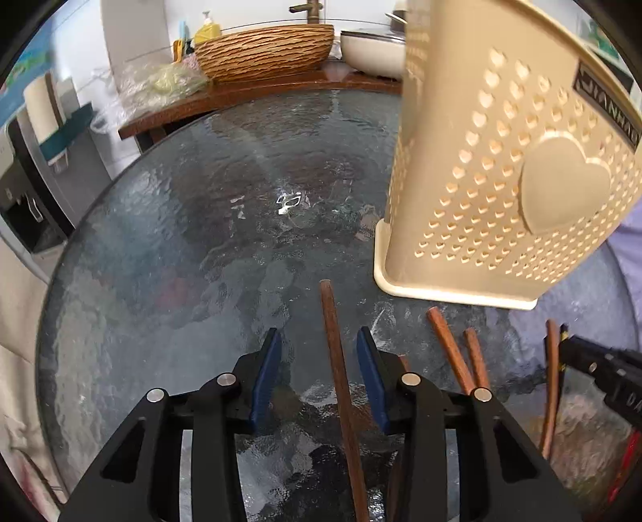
Next, the distance between the round table at (168, 249) and the spot at (233, 227). (Unit: cm)
=> approximately 5.7 cm
Can the camera see the wooden counter right now?
=> yep
